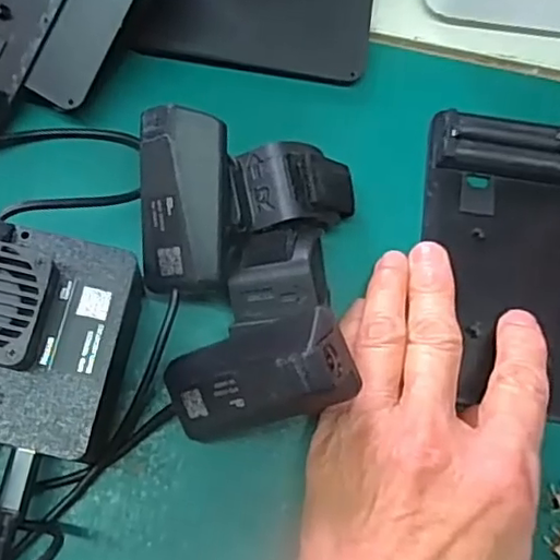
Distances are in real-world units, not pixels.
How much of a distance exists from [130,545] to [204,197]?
0.135m

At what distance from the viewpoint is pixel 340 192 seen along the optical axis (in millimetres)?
279

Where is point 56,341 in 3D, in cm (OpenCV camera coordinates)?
(-7.9, 2.1, 21.9)

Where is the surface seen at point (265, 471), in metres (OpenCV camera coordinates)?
(-0.008, 0.074, 0.260)

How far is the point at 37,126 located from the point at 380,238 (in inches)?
6.43

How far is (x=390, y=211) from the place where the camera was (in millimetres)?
300

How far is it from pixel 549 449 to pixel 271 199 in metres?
0.147

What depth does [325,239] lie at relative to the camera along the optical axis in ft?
0.943

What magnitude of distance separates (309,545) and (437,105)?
20.1 cm

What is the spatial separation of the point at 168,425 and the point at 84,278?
0.071m

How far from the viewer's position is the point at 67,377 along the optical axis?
215 millimetres

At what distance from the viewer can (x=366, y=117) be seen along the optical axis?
0.311m

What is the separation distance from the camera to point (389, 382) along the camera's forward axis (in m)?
0.244

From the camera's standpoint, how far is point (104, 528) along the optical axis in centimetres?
24.4

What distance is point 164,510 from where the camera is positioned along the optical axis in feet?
0.817

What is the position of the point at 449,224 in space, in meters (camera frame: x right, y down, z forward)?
(0.070, -0.025, 0.297)

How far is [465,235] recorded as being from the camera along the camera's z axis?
298 millimetres

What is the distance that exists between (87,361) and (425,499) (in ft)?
0.385
